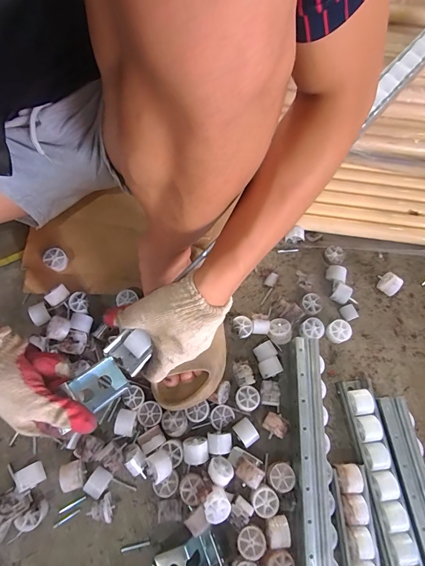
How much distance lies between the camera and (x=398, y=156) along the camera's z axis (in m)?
0.652

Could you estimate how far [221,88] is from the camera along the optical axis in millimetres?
178

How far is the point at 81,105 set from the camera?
382 mm

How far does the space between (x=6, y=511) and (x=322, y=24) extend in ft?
1.997

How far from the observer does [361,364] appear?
54.3 cm

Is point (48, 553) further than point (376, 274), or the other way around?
point (376, 274)

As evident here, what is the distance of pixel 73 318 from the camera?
1.715 ft

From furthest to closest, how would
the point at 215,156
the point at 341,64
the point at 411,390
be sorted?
the point at 411,390, the point at 341,64, the point at 215,156

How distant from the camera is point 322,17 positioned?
0.218m

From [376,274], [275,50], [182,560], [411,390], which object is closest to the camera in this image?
[275,50]

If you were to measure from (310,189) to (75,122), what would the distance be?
285 millimetres

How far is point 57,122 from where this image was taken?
15.26 inches

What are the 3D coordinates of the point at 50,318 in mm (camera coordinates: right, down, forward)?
(-257, 56, 532)

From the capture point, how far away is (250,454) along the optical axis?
0.470 meters

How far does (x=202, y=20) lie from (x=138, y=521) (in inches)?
21.51

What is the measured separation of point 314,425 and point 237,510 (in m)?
0.151

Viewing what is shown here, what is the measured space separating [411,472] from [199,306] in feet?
1.262

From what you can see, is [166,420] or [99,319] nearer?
[166,420]

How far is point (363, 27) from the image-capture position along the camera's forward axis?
0.245m

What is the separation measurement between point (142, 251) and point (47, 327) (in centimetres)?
20.8

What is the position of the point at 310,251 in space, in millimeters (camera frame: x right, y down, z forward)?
(180, -58, 613)

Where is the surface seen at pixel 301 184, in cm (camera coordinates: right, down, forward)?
(8.3, -9.1, 30.9)

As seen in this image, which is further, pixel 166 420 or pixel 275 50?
pixel 166 420
